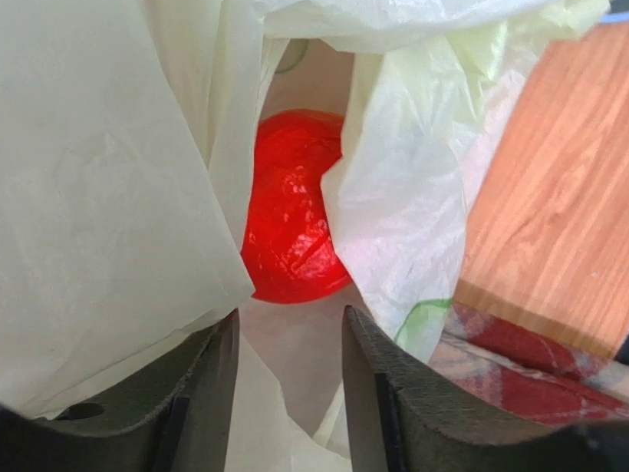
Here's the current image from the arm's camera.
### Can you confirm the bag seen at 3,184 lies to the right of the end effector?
Nope

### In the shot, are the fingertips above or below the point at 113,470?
In the shot, the fingertips are above the point at 113,470.

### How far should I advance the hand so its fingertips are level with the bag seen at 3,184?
Roughly 5.0 centimetres ahead of the tips.

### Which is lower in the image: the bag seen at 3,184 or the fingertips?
The fingertips are lower in the image.

